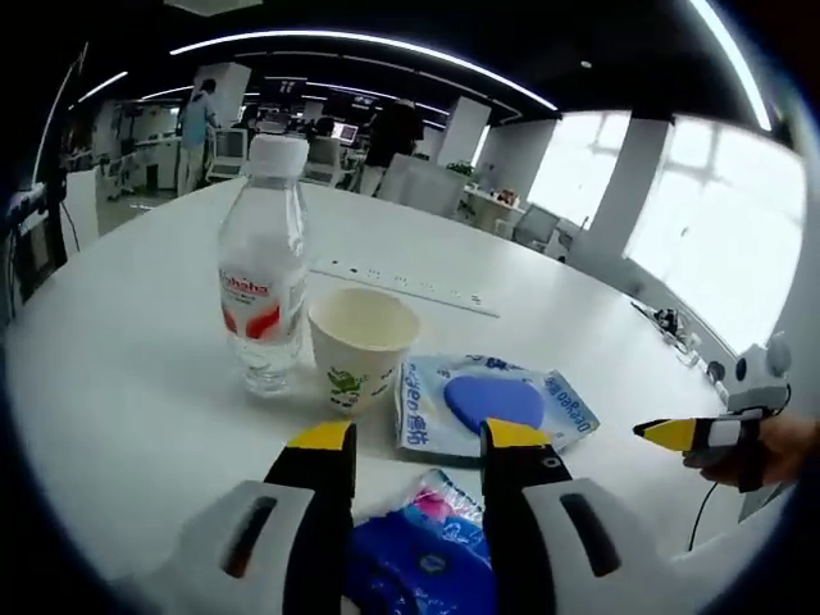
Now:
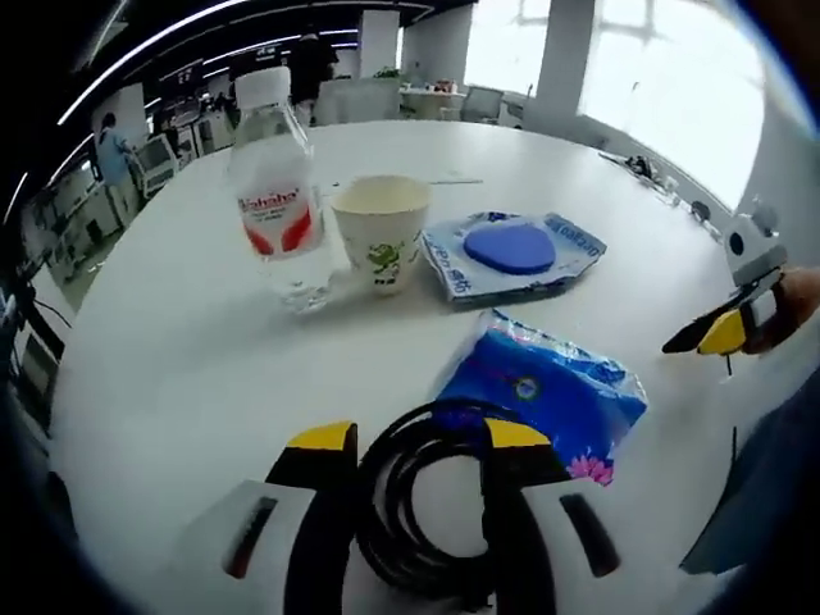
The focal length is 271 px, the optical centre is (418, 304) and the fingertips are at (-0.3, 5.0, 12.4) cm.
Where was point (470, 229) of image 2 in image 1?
[461, 372]
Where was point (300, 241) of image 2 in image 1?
[264, 334]
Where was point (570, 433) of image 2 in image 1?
[466, 610]
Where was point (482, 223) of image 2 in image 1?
[476, 368]
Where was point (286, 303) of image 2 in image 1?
[248, 374]
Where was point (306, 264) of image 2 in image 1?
[269, 353]
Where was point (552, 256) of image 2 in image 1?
[537, 424]
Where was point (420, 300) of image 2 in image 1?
[371, 434]
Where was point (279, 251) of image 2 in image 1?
[243, 334]
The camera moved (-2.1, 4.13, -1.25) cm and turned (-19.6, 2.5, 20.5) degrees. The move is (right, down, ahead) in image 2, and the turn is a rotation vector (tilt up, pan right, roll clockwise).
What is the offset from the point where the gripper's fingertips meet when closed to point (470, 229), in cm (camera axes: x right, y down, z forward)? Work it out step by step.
In image 1: (461, 372)
Lens distortion: too large to triangulate
Estimated depth ≈ 28.4 cm
Right of the camera ≈ 5.7 cm
Down from the camera ≈ -8.1 cm
Offset = (right, down, depth) − fingertips = (5.7, -8.1, 28.4) − (-0.3, 5.0, 12.4) = (6.0, -13.1, 16.0) cm
Is that point where the fingertips would close? no
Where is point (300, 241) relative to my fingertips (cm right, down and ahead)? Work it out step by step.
In image 1: (264, 334)
Lens distortion: too large to triangulate
Estimated depth ≈ 15.2 cm
Right of the camera ≈ -7.3 cm
Down from the camera ≈ -3.9 cm
Offset = (right, down, depth) − fingertips = (-7.3, -3.9, 15.2) − (-0.3, 5.0, 12.4) = (-7.0, -8.9, 2.8) cm
Is that point where the fingertips would close? no
